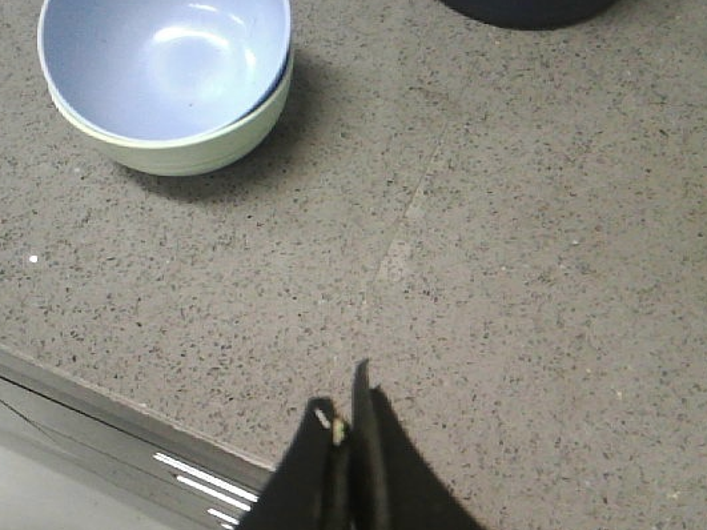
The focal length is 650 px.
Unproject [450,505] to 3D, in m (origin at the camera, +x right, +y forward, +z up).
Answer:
(0.012, 0.079, -0.029)

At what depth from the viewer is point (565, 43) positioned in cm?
43.2

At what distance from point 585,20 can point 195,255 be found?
30.1 cm

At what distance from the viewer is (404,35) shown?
43.9 centimetres

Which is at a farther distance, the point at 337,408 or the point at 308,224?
the point at 308,224

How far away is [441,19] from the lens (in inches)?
17.58

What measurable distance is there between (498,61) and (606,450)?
250 mm

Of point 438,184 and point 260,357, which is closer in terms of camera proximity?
point 260,357

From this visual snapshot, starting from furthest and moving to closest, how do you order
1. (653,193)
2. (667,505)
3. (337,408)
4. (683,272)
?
1. (653,193)
2. (683,272)
3. (667,505)
4. (337,408)

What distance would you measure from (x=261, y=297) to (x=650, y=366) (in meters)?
0.194

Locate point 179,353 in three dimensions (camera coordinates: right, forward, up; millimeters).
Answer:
(-87, 323, -44)

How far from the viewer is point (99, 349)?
0.324 m

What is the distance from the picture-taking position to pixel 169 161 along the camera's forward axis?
335 mm

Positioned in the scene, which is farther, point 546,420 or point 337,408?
point 546,420

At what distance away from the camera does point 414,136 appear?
1.289 ft

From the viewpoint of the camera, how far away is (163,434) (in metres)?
0.329

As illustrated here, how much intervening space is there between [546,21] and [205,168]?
250 mm

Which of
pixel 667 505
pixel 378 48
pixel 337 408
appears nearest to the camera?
pixel 337 408

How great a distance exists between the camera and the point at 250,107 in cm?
32.7

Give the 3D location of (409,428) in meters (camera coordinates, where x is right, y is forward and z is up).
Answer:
(0.026, 0.302, -0.076)

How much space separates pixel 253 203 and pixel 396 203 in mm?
81

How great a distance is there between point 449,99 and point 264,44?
0.388ft

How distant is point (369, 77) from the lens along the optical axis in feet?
1.375
